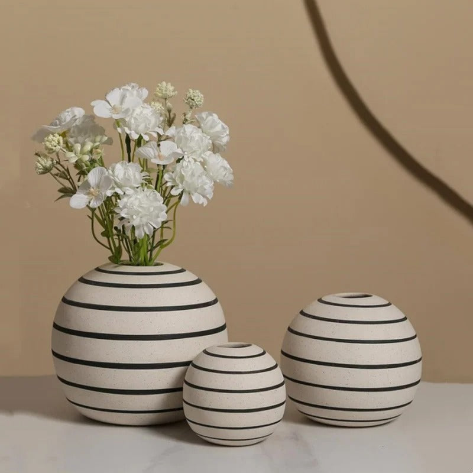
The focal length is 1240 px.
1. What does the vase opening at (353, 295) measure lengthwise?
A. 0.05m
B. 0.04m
B
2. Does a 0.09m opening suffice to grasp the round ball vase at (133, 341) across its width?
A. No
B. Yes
A
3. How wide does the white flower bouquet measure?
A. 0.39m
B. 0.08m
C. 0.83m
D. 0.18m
D
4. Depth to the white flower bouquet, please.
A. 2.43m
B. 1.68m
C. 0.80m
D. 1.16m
D
